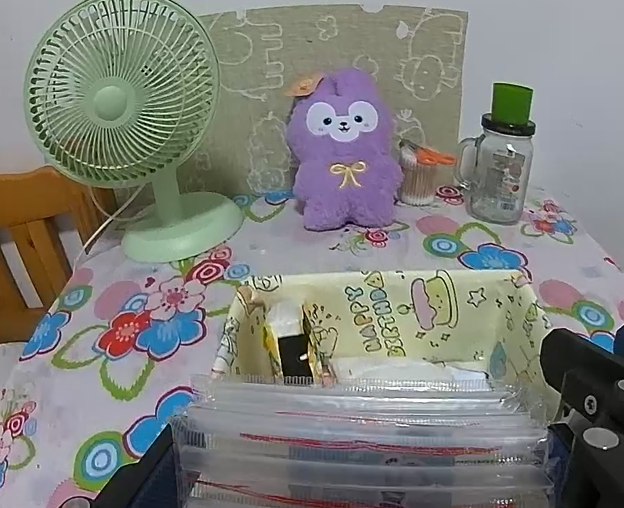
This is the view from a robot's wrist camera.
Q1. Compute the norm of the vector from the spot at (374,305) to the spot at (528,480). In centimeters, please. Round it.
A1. Close to 20 centimeters.

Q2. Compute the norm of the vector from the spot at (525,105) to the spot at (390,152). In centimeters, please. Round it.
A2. Close to 18 centimeters.

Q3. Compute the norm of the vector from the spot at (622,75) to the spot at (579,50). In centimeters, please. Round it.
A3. Close to 10 centimeters.

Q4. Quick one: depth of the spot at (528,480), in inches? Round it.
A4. The spot at (528,480) sits about 3 inches away.

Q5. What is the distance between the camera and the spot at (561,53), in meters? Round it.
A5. Approximately 0.53 meters.

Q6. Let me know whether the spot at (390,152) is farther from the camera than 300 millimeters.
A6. yes

